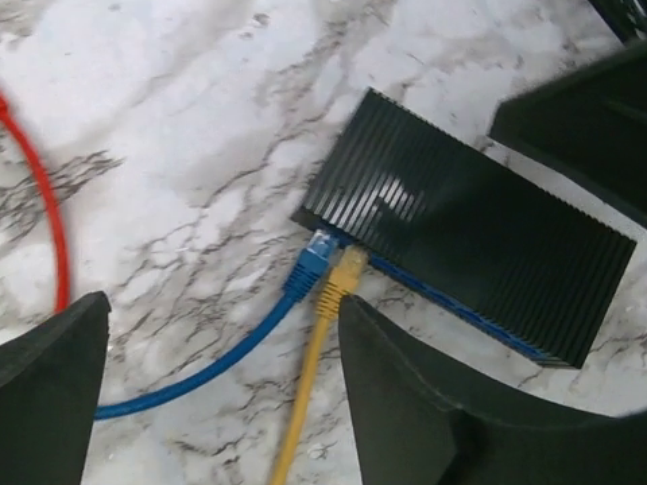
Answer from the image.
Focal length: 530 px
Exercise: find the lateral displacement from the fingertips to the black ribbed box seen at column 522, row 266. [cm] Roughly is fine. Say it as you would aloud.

right: thirteen centimetres

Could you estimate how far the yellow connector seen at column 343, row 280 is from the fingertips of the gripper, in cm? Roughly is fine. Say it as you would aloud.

ten centimetres

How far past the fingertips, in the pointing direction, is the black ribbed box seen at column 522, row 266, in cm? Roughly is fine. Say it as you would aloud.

six centimetres

